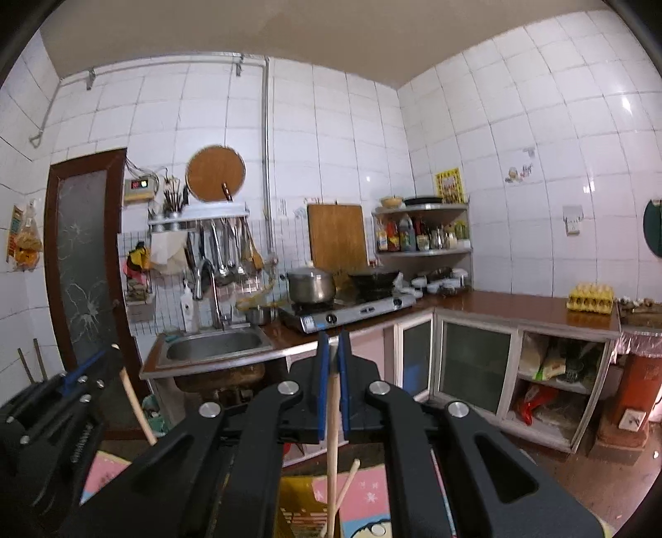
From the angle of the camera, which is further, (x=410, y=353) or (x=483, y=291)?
(x=483, y=291)

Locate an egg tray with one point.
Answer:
[589,298]

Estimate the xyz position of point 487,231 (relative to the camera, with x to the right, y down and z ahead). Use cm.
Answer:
(113.8, -29.8, 160.1)

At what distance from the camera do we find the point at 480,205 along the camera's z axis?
1.620 metres

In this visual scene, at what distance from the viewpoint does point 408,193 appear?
2131mm

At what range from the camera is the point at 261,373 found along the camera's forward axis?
3.447 ft

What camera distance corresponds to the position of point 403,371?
1352 mm

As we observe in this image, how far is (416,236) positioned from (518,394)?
4.357 ft

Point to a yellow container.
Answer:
(296, 509)

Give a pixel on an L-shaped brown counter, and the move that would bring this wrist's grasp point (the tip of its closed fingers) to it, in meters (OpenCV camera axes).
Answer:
(496, 306), offset (0.947, 0.162, 1.111)

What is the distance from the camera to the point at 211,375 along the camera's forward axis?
0.913 metres

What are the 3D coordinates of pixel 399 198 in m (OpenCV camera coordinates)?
(0.500, -0.547, 1.792)

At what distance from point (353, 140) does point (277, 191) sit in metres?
0.789

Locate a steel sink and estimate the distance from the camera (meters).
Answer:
[215,343], 1.090 meters

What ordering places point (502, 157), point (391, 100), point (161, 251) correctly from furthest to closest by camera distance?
point (391, 100) → point (502, 157) → point (161, 251)

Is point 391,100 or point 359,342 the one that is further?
point 391,100

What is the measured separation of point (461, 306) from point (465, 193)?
92.3 centimetres

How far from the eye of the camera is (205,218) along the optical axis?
127.1cm

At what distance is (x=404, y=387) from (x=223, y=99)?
7.182ft

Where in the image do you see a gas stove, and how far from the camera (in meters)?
(352, 311), 1.235 meters

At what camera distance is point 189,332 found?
4.020ft

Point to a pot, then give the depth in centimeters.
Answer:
(310, 284), 125.7 centimeters

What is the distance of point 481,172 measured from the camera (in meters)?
1.549
